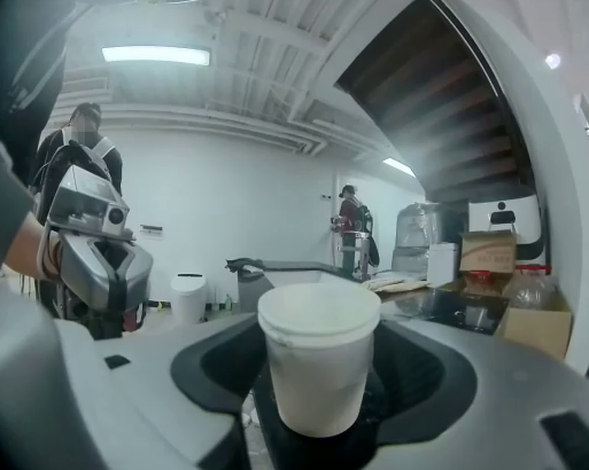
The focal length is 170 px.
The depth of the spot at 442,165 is 1.5 metres.
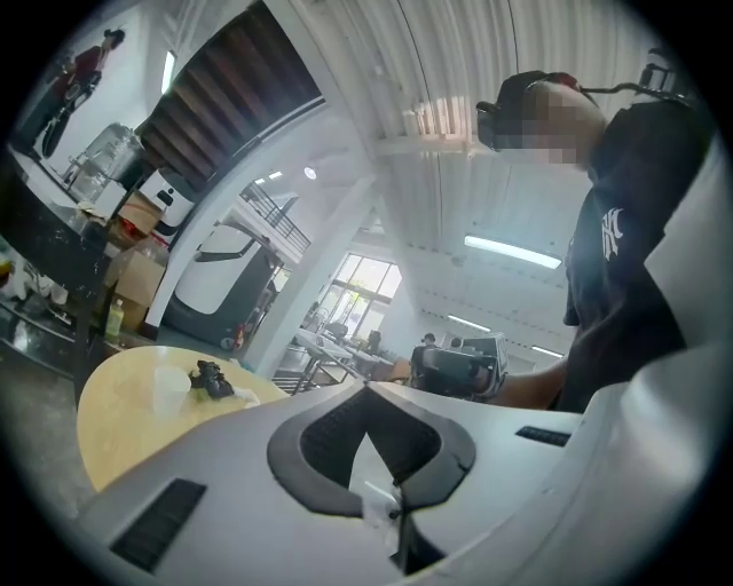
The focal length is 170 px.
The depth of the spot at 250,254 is 1.3 metres.
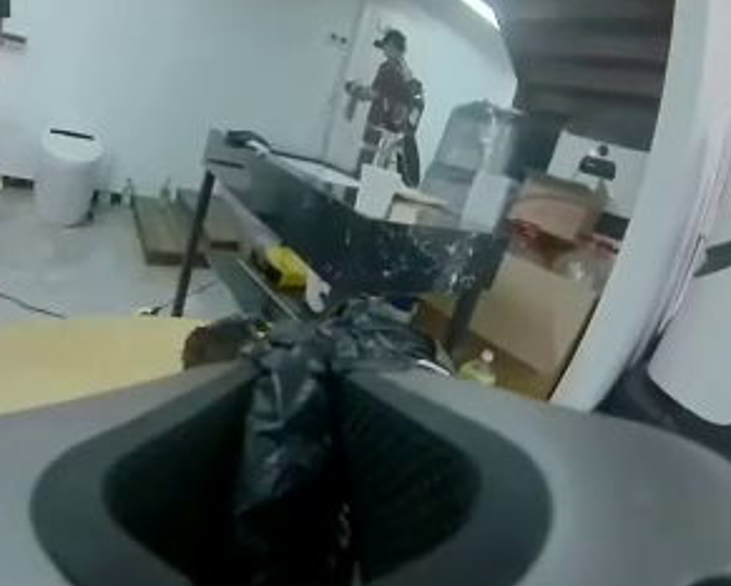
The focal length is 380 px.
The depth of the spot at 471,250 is 0.9 metres.
